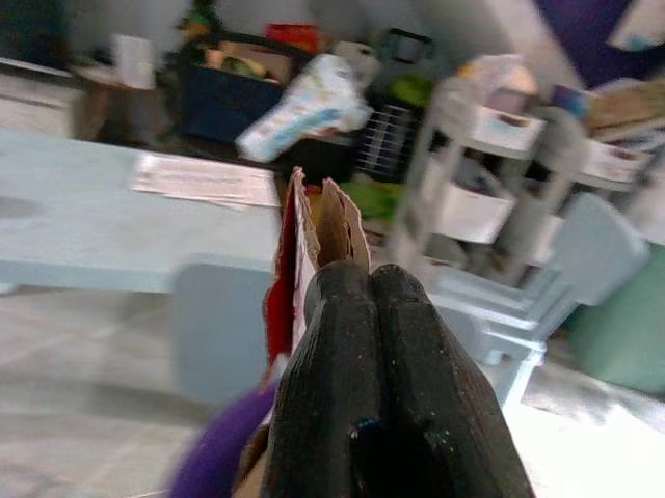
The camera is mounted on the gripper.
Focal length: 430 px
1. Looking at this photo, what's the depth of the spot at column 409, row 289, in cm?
Looks like 8.1 centimeters.
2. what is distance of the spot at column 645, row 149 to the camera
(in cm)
The depth is 118.8 centimeters.
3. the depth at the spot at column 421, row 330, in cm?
It's about 6.7 centimeters away.
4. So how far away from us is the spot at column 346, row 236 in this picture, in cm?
About 11.7 centimeters from the camera.
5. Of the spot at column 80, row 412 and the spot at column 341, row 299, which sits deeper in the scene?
The spot at column 80, row 412 is the more distant one.
